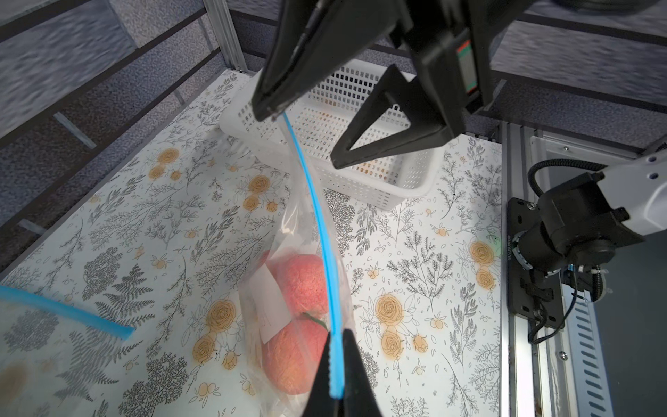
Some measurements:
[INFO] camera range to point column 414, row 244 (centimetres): 38
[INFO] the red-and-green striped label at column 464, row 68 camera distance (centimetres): 11
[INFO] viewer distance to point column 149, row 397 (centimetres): 28
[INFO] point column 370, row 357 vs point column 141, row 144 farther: point column 141, row 144
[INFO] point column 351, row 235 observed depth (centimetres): 39
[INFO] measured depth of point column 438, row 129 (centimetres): 14
